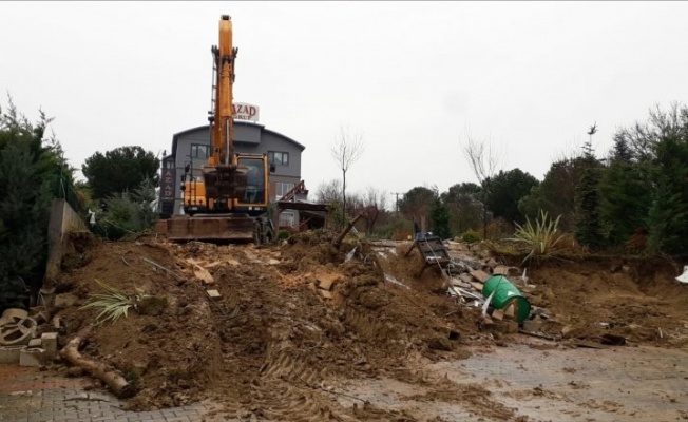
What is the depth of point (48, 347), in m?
7.98
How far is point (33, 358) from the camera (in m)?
7.87
